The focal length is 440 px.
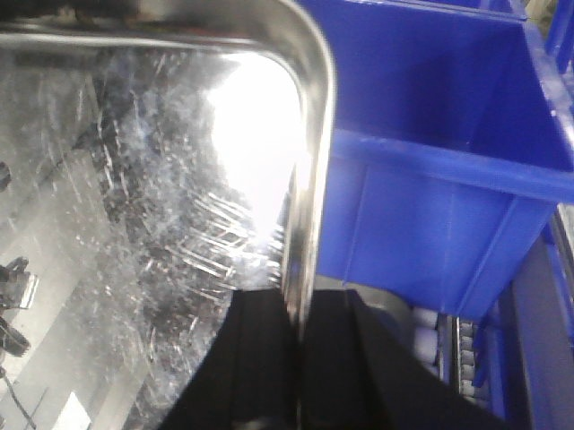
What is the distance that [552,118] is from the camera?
0.391 metres

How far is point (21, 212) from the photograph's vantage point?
6.85 inches

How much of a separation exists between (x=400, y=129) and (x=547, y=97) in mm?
248

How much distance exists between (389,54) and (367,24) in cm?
6.7

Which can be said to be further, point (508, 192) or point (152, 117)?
point (508, 192)

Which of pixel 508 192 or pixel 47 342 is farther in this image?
pixel 508 192

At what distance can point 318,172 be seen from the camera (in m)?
0.136

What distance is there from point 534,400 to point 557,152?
0.204 m

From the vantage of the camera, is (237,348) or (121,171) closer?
(237,348)

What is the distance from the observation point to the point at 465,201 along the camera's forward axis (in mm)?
326

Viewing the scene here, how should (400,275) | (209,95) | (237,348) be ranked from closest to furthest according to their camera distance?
(237,348)
(209,95)
(400,275)

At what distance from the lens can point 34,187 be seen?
17.1cm

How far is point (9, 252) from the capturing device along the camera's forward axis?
17.1cm

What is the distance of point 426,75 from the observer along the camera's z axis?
0.570 meters

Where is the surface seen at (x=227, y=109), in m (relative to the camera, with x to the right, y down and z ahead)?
(-0.021, -0.031, 0.152)

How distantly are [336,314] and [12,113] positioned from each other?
156 mm

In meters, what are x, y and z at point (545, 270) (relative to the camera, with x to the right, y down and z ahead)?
(0.220, 0.059, 0.379)

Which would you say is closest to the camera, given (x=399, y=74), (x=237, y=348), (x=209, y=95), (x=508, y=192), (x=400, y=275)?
(x=237, y=348)

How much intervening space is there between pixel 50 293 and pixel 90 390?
0.041 m

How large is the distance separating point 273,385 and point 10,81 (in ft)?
0.541

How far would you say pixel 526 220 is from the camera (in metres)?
0.334

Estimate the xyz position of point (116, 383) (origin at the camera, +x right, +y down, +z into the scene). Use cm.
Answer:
(-6.7, 7.1, 17.3)

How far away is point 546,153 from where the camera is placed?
0.383 metres
